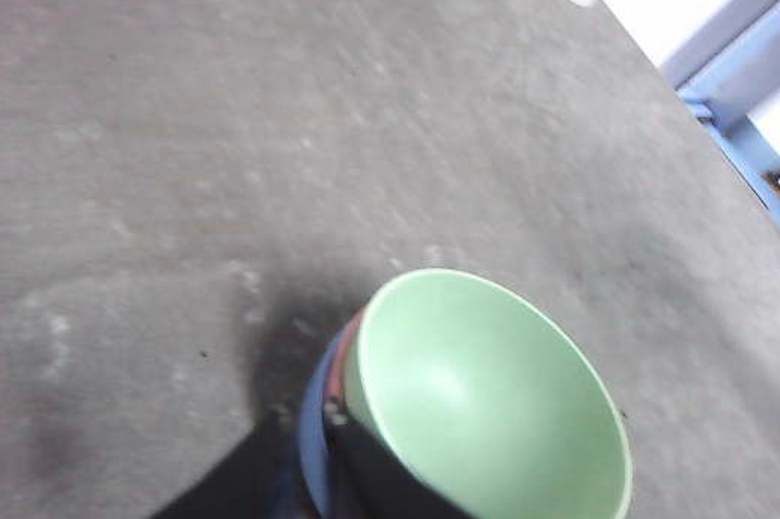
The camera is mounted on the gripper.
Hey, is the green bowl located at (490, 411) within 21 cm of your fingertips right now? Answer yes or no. No
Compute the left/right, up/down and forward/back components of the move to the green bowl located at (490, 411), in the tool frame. Right 10.6 cm, down 14.1 cm, forward 23.8 cm
